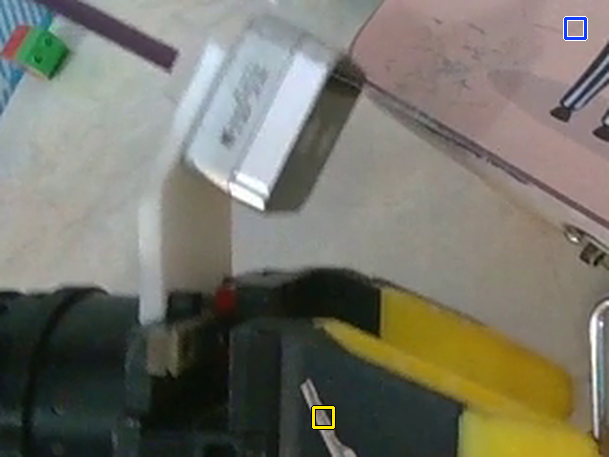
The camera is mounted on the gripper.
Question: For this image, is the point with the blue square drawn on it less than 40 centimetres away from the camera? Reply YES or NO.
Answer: YES

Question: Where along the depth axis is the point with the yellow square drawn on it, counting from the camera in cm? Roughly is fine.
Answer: The point with the yellow square drawn on it sits about 16 centimetres away.

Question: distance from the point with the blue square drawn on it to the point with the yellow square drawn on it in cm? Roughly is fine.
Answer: Around 12 centimetres, point to point.

